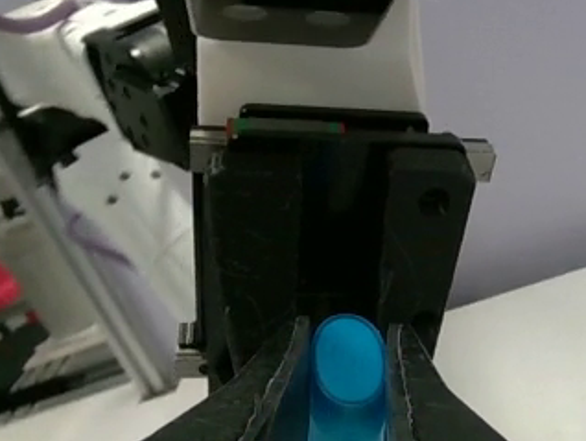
- What's the distance between point 161,72 and point 268,13, in cm? No need to be exact. Digits only.
= 14
- Which one is closer up, point 161,72 or point 268,13?
= point 268,13
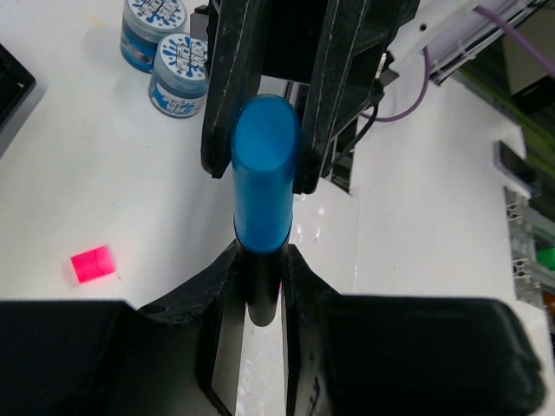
- What's the distance between point 322,213 and point 90,42, in cm? No need to be exact. Digits only.
= 35
- Which one is closer up, point 322,213 or point 250,204?
= point 250,204
